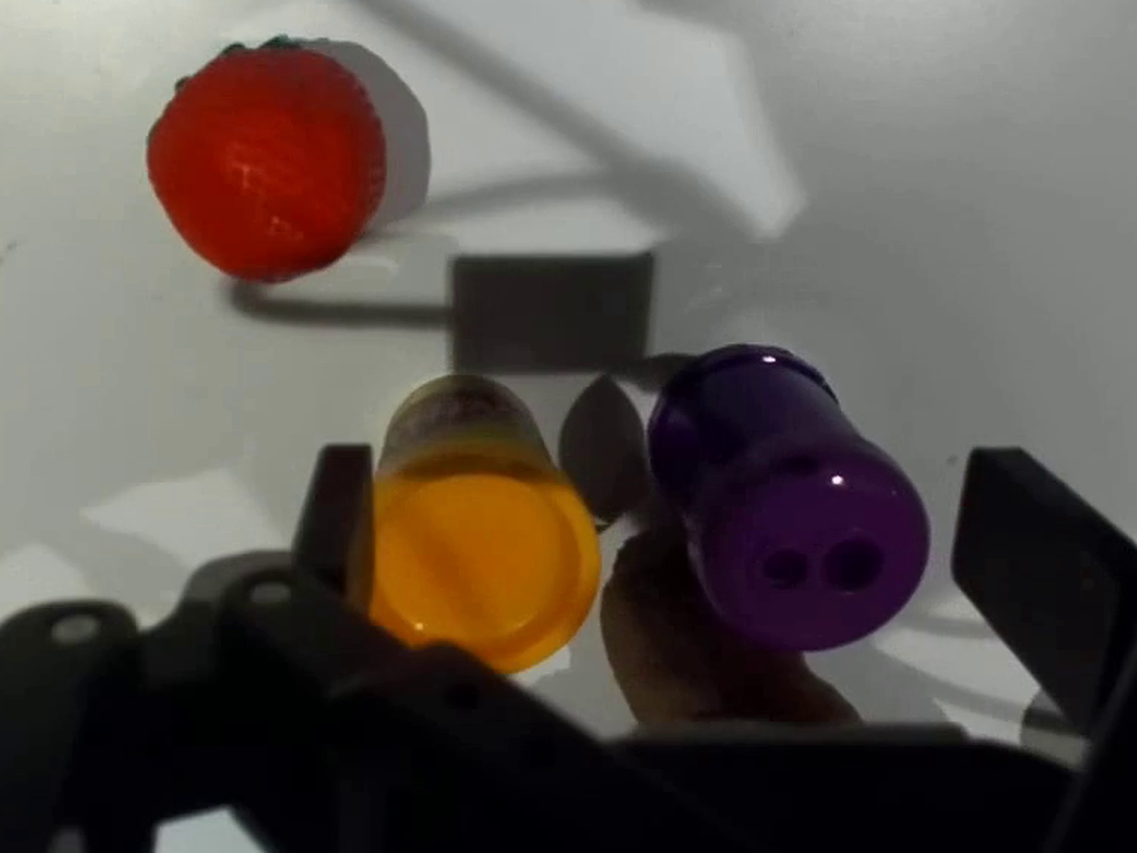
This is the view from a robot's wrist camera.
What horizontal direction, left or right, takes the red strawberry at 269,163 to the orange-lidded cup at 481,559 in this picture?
Right.
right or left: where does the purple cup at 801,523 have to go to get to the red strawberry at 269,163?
Left.
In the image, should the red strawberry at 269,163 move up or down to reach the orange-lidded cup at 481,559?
Down.
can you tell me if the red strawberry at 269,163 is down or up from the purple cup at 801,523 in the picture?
Up.
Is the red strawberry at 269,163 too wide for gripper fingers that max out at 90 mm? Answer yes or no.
No.
